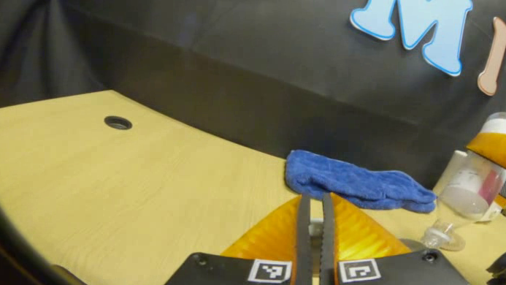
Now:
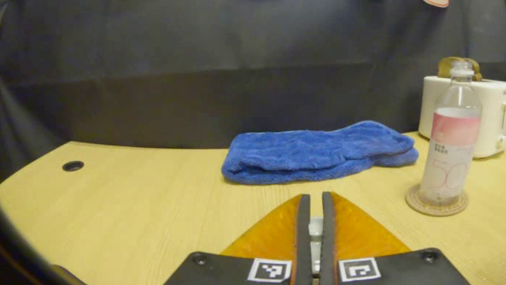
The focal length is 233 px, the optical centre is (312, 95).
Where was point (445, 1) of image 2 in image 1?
[492, 91]
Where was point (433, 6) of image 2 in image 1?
[482, 92]
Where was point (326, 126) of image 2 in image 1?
[366, 165]
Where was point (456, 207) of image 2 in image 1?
[456, 246]
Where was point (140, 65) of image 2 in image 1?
[235, 56]
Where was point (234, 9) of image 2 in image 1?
[341, 43]
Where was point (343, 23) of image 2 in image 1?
[416, 87]
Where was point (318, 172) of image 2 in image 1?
[365, 202]
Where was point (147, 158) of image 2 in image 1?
[202, 142]
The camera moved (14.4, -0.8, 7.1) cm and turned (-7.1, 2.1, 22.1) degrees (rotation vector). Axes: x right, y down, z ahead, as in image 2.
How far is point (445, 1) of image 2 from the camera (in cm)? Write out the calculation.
Match in image 1: (492, 91)
Lens distortion: too large to triangulate
Depth by eye: about 59.6 cm
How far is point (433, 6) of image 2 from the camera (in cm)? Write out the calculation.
Match in image 1: (482, 92)
Lens distortion: too large to triangulate
Depth by eye: about 57.7 cm
